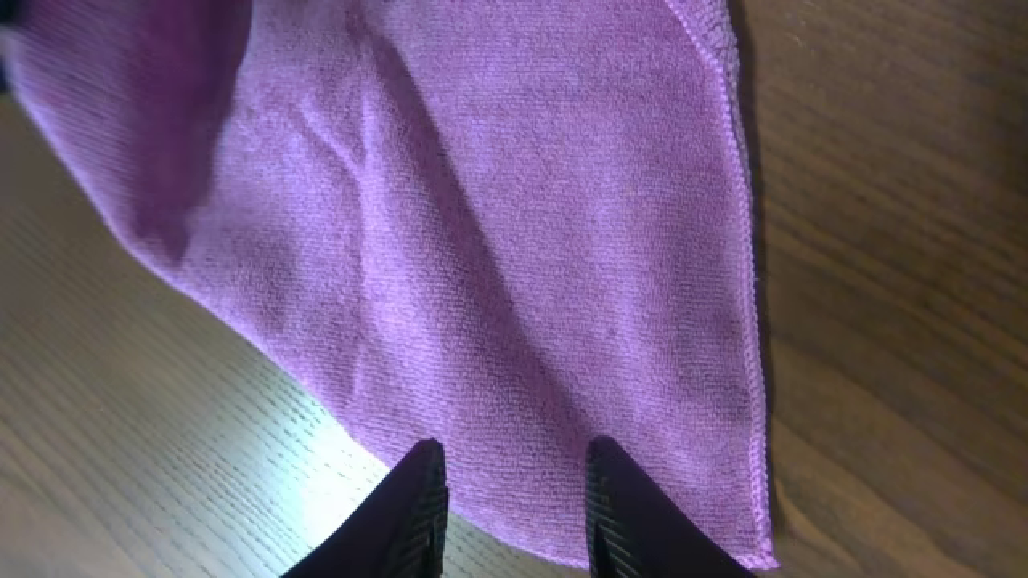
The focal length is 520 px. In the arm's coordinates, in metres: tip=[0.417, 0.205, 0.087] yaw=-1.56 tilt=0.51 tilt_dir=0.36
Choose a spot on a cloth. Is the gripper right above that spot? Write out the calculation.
Cloth: pixel (426, 182)
Spot straight below the gripper: (559, 398)
Gap right in the picture ≈ -0.048 m
Gap up in the picture ≈ 0.079 m
Picture right, in the arm's axes = (cos(yaw), sin(yaw)) = (cos(-1.56), sin(-1.56)) = (0.011, -1.000)
Picture up, in the arm's axes = (-sin(yaw), cos(yaw)) = (1.000, 0.011)
Move = gap right × picture right + gap up × picture up = -0.048 × (0.011, -1.000) + 0.079 × (1.000, 0.011) = (0.078, 0.049) m
Target = tip + move = (0.417, 0.205) + (0.078, 0.049) = (0.495, 0.254) m
Distance to move = √(0.078² + 0.049²) = 0.092 m
Lined up (within 0.02 m)? 0.092 ≥ 0.02, so no
